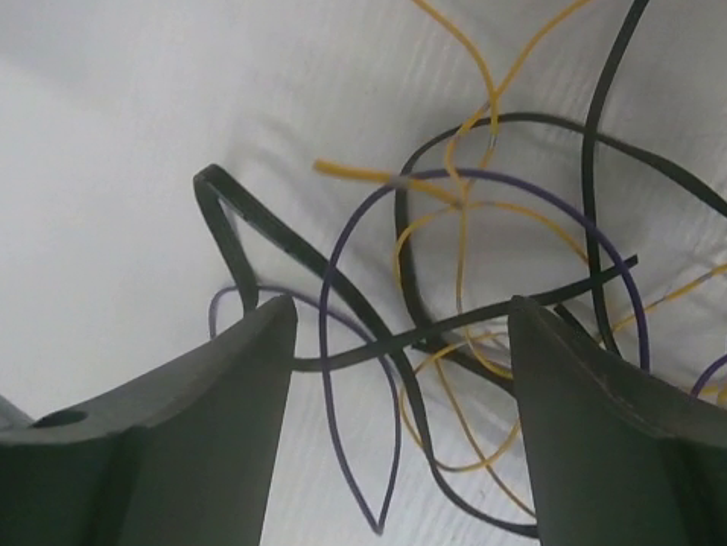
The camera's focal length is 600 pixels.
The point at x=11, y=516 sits 5 cm from the camera.
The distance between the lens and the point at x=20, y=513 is 5 cm.
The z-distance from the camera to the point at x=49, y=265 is 27 cm.
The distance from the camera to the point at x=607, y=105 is 16 cm.
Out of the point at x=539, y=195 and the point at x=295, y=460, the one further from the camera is the point at x=295, y=460.
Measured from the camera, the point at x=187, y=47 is 21 cm away.
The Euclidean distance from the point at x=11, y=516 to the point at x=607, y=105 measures 16 cm.
